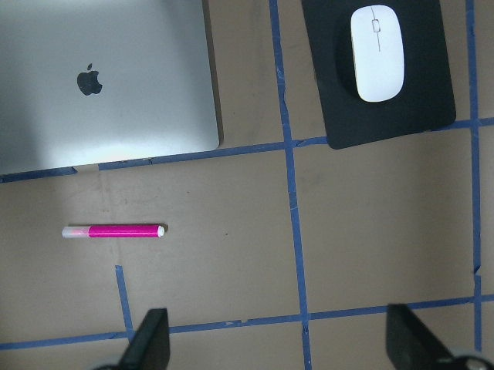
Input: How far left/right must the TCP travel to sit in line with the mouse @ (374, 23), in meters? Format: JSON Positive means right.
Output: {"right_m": 0.134}
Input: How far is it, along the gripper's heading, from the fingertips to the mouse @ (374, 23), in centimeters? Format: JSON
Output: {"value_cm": 28.3}
